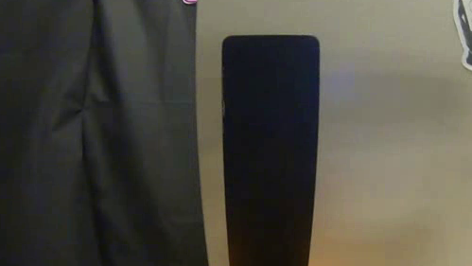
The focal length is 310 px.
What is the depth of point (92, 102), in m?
0.894
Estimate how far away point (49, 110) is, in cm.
79.2
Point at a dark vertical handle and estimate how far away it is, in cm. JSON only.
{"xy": [270, 62], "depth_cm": 9.4}
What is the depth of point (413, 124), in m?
0.119
